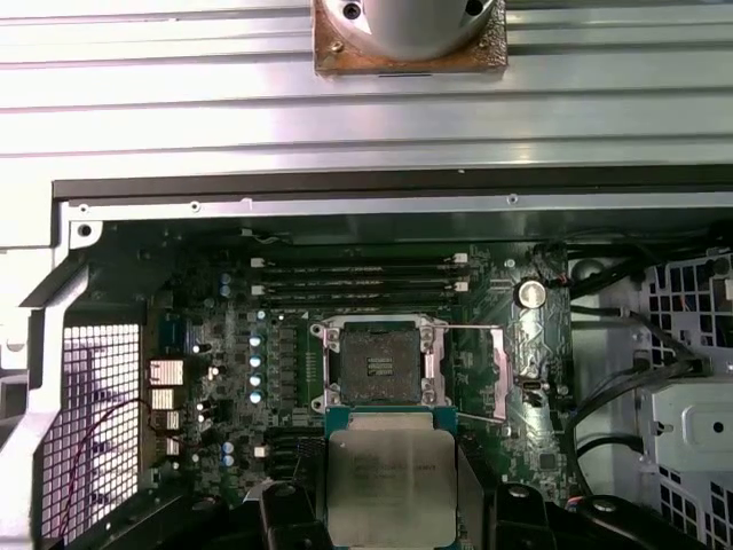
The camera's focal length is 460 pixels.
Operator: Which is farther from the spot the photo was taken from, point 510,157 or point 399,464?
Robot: Point 510,157
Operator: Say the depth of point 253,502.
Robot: 0.106m
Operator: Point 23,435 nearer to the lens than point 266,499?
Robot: No
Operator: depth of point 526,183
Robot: 0.194m
